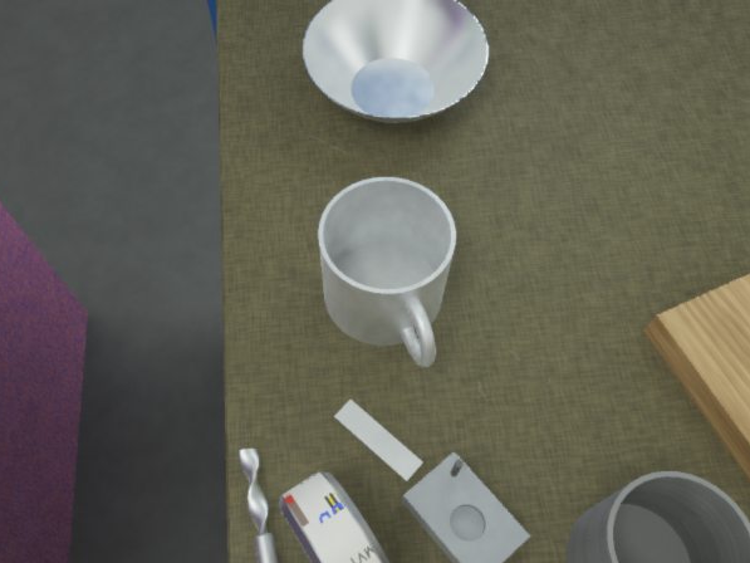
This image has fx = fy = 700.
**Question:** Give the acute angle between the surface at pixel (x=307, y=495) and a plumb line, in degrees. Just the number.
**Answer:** 46

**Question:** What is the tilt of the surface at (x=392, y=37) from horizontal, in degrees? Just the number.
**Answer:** 46

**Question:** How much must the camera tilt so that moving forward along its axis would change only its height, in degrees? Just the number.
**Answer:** 29

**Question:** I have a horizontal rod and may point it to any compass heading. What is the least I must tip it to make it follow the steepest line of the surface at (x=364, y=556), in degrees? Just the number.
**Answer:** 23

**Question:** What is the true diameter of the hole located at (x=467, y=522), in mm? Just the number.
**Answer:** 22

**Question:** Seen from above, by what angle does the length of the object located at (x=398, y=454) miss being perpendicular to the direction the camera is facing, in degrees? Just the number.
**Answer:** 41

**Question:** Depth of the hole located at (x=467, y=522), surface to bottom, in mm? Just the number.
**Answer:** 6

